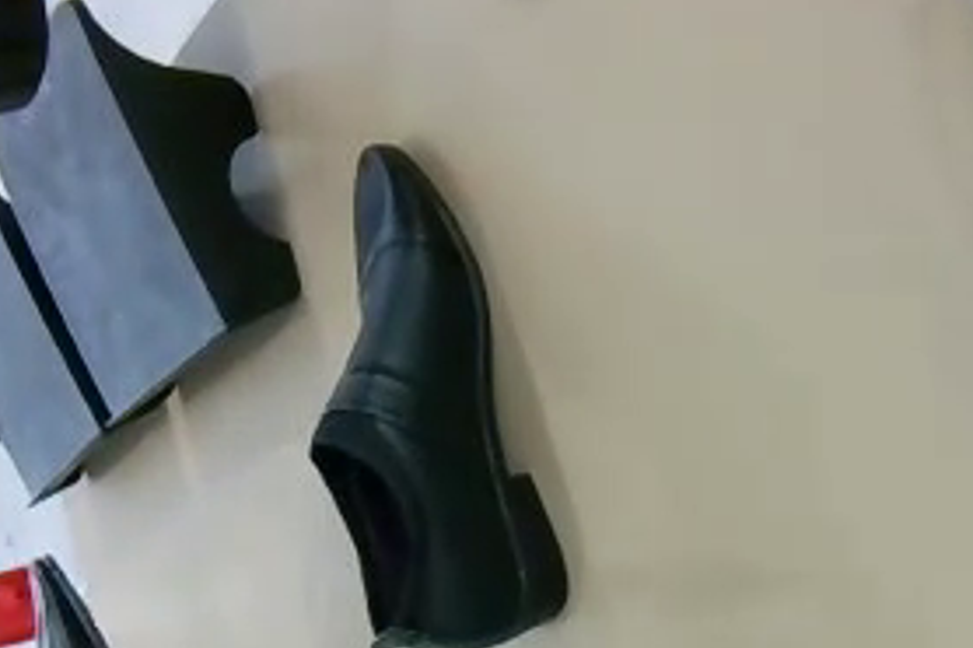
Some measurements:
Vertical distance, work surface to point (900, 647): 0.0 cm
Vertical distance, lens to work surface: 41.5 cm
